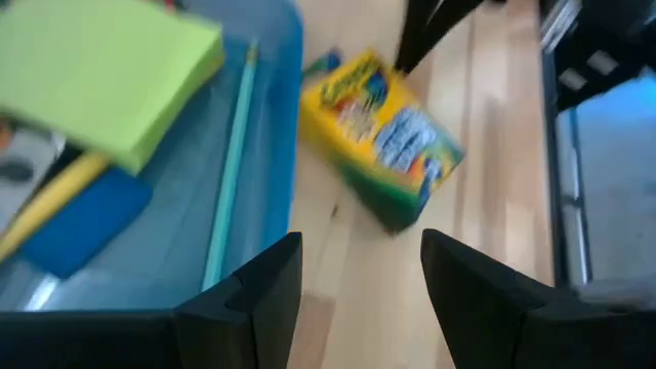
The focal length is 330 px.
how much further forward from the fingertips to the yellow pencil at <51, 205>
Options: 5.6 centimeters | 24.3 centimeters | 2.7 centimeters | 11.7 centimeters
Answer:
2.7 centimeters
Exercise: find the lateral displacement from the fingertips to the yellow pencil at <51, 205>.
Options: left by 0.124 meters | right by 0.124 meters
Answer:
left by 0.124 meters
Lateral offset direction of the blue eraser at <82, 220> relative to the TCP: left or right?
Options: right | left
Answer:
left
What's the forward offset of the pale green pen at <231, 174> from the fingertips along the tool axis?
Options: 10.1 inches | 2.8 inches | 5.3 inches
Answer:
2.8 inches
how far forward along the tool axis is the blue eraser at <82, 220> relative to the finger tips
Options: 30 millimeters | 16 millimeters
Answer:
30 millimeters
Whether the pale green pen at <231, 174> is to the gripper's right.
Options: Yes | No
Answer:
No
